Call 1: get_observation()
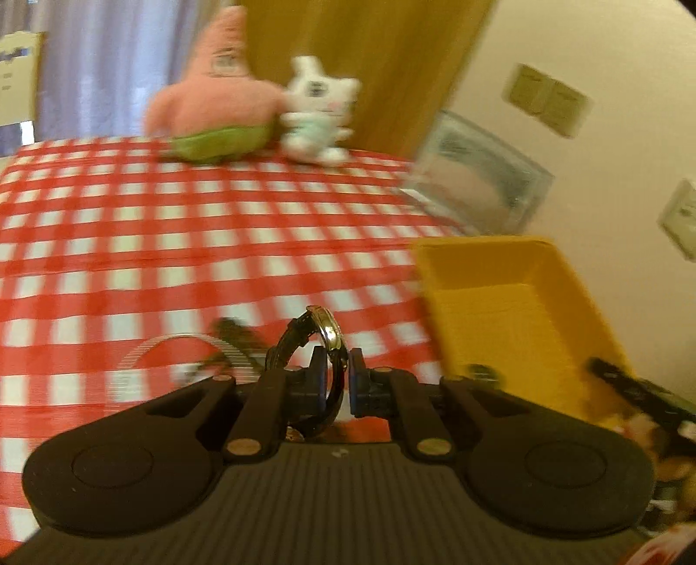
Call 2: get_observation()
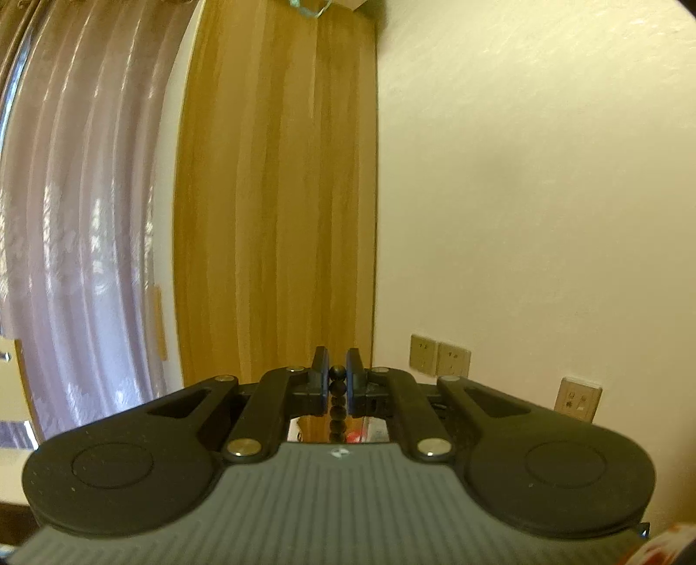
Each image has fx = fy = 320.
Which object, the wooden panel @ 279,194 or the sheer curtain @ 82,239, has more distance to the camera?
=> the sheer curtain
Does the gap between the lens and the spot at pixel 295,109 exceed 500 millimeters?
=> yes
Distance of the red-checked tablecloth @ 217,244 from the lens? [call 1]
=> around 338 millimeters
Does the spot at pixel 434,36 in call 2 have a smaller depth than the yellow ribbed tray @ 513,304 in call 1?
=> no
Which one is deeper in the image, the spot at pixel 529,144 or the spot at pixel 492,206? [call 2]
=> the spot at pixel 492,206
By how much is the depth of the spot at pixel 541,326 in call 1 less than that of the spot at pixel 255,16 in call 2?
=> 221 millimeters
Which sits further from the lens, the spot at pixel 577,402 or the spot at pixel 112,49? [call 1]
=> the spot at pixel 112,49
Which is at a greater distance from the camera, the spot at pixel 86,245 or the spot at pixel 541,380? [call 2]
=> the spot at pixel 86,245
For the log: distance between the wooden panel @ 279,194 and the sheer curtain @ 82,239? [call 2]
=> around 1040 millimeters
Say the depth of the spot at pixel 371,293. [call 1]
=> around 361 millimeters
